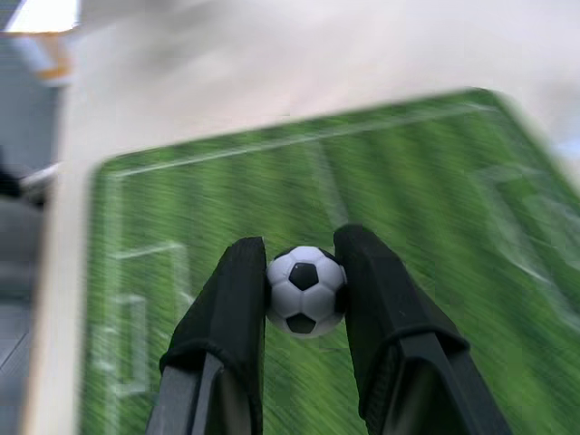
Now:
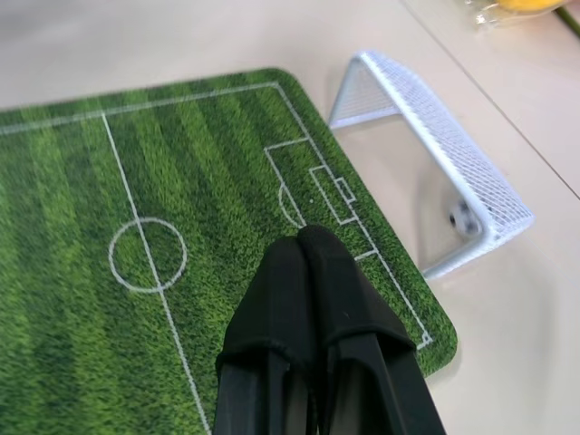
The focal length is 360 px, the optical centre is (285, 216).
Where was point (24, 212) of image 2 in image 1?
[244, 230]
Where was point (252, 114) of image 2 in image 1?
[455, 138]
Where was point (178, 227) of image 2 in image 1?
hidden
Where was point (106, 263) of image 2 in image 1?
hidden
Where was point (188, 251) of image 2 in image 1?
hidden
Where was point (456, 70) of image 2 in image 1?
out of view
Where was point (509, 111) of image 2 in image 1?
out of view
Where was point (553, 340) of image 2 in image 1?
out of view
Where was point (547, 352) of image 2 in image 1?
out of view
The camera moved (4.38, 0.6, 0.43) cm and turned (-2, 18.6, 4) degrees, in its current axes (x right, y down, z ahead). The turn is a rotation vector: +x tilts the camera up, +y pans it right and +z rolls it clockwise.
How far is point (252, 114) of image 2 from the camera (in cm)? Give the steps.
Match in image 1: (455, 138)
Lens distortion: small
Without the rotation = (455, 138) rotated by (2, -18.6, -4) degrees = (322, 125)
Shift in x = 322 − 252 = 70 px
Pixels from centre = 322 − 285 = 37 px
Depth = (focal length × move right − pixels from centre × move ahead) ÷ shift = (360 × 4.38 − 37 × 0.43) ÷ 70 = (1576.8 − 15.91) ÷ 70 = 1560.89 ÷ 70 = 22.3 cm
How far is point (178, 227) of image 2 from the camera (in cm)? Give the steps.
Match in image 1: hidden, so can't triangulate
Estimated depth ≈ 17.3 cm
